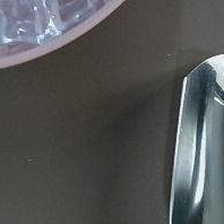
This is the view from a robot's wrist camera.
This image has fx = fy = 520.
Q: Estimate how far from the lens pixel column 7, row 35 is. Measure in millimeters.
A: Depth: 225 mm.
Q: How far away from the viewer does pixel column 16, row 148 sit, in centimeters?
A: Close to 30.6 cm.
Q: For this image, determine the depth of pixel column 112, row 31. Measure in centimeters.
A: The camera is 29.6 cm from pixel column 112, row 31.
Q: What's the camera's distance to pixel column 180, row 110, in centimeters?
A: 27.1 cm.
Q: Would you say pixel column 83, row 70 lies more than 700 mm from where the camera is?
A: no
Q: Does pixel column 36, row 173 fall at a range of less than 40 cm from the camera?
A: yes
